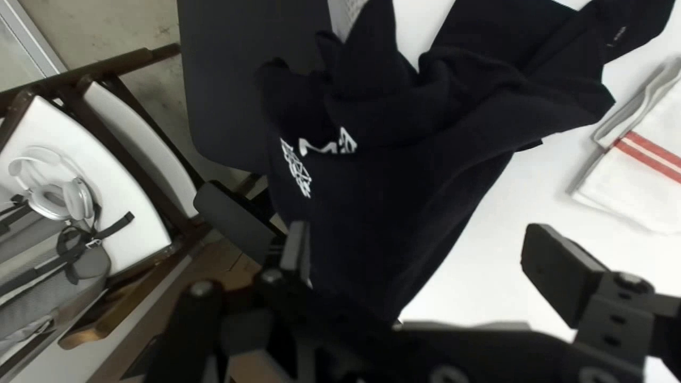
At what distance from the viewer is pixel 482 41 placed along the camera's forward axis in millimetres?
432

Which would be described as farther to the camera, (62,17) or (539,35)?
(62,17)

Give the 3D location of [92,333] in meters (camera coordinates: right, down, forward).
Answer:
(-0.453, 0.256, 0.710)

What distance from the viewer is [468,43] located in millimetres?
436

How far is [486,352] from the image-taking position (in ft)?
0.292

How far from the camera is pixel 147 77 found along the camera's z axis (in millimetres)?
1256

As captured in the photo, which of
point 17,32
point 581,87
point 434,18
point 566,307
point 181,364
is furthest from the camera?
point 17,32

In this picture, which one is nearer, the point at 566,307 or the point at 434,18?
the point at 566,307

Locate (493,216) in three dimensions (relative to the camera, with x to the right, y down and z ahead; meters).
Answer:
(0.211, 0.033, 0.546)

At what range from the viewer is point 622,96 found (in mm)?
435

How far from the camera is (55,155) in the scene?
0.797 meters

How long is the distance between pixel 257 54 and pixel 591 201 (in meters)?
0.566

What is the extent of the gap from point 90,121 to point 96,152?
8.3cm

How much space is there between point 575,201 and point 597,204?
2.4 cm

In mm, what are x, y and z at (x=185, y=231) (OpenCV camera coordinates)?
(-360, 89, 900)

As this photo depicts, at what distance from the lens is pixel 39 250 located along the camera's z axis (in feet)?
2.799

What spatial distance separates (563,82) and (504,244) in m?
0.262

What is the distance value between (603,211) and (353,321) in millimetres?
531

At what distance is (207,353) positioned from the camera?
8.6cm

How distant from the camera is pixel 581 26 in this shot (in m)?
0.391

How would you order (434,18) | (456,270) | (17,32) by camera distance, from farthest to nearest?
(17,32)
(456,270)
(434,18)

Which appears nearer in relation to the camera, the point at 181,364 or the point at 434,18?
the point at 181,364
